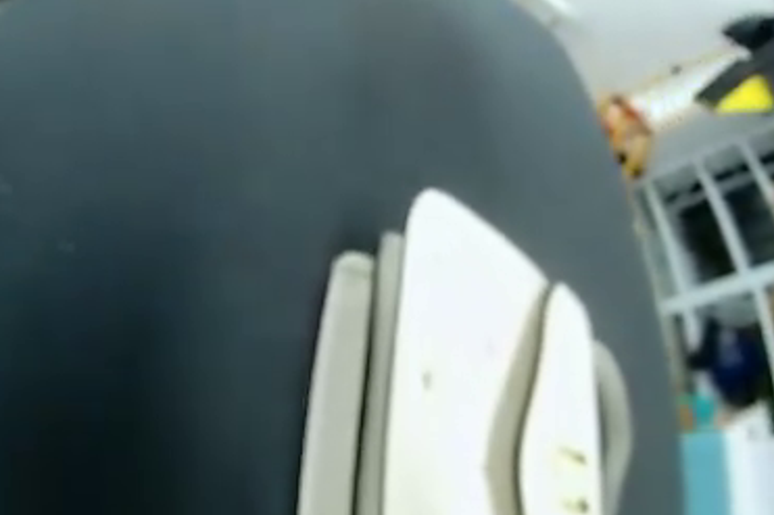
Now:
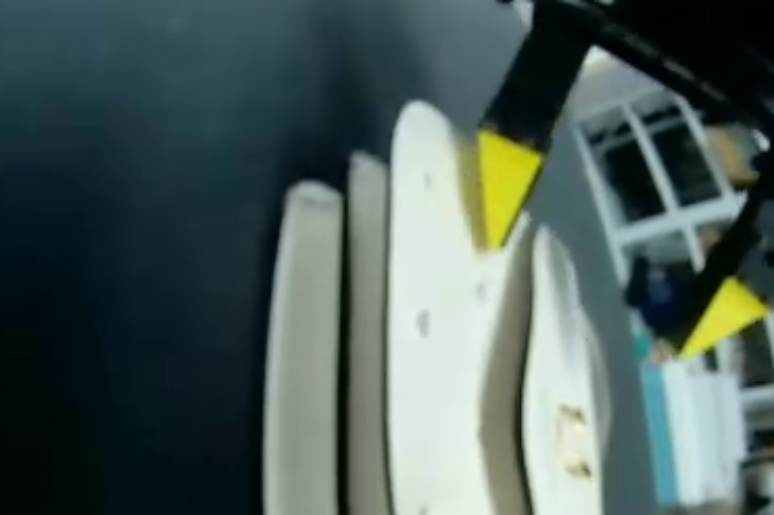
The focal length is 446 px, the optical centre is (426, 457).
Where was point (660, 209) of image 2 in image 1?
[730, 269]
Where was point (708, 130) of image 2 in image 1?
out of view
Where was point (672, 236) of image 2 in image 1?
[743, 297]
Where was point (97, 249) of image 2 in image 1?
[185, 295]
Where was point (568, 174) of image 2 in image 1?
[614, 236]
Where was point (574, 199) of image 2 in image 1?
[620, 260]
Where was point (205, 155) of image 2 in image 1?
[271, 227]
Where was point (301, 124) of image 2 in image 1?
[351, 200]
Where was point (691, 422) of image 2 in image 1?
[751, 488]
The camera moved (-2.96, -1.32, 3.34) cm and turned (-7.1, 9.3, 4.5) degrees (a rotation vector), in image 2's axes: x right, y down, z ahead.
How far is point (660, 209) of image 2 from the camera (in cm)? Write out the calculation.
Match in image 1: (730, 269)
Lens distortion: too large to triangulate
Estimated depth ≈ 288.3 cm
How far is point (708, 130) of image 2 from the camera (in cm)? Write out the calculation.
Match in image 1: out of view, so can't triangulate
Estimated depth ≈ 192.7 cm
